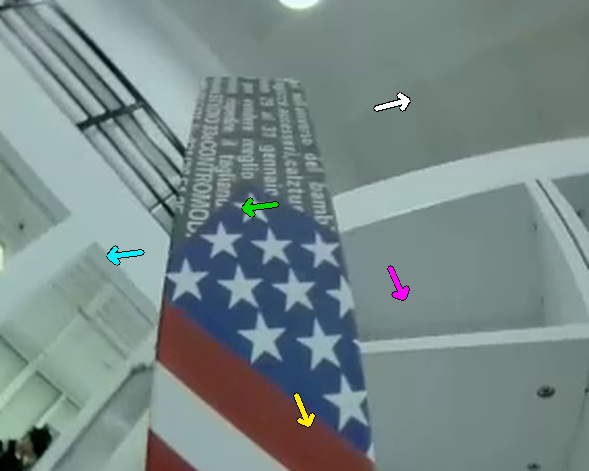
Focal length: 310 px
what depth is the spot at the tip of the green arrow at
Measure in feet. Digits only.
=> 0.3
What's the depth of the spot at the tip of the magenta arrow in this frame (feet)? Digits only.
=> 2.0
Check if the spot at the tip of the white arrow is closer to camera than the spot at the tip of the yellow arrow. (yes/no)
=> no
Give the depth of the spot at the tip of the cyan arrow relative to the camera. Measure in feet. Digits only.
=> 5.8
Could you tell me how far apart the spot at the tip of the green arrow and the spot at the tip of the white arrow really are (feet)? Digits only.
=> 14.0
